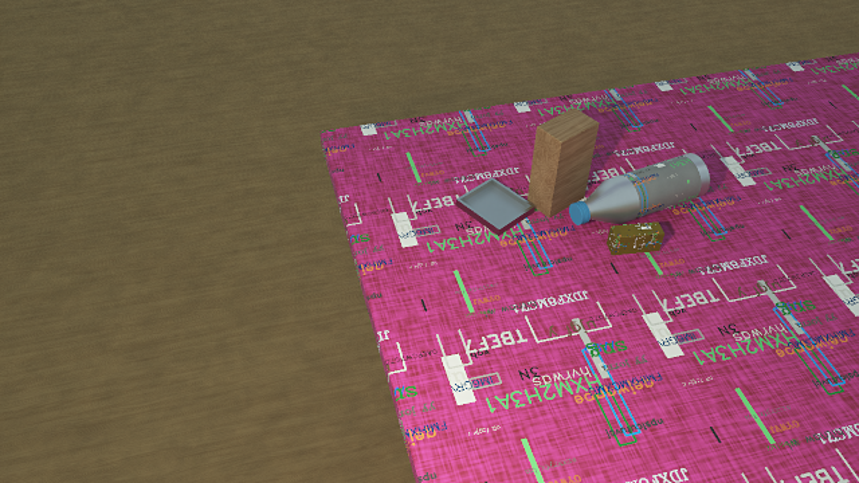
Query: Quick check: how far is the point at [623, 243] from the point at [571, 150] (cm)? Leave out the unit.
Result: 13.8
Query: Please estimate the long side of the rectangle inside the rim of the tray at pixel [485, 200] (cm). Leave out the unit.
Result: 7.5
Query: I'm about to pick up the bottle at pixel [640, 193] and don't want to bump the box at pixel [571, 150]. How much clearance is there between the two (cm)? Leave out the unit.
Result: 2.1
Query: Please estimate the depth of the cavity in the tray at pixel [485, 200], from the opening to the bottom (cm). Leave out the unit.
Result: 0.8
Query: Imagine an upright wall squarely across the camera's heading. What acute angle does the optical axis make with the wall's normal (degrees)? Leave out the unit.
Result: 44
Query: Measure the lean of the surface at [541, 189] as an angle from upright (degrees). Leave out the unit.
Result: 0
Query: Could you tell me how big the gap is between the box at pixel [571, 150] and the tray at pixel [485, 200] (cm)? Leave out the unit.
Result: 0.7
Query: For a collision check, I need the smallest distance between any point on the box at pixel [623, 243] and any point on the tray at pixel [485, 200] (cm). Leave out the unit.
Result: 10.9
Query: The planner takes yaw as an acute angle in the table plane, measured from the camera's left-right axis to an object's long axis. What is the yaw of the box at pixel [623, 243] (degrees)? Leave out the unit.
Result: 8
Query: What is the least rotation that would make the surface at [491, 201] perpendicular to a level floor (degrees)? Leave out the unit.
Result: 90
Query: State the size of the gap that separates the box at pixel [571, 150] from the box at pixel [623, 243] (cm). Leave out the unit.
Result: 8.2
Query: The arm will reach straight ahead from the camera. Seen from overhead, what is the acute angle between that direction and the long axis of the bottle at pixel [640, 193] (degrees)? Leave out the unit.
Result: 64
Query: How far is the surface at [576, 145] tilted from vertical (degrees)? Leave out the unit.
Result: 0
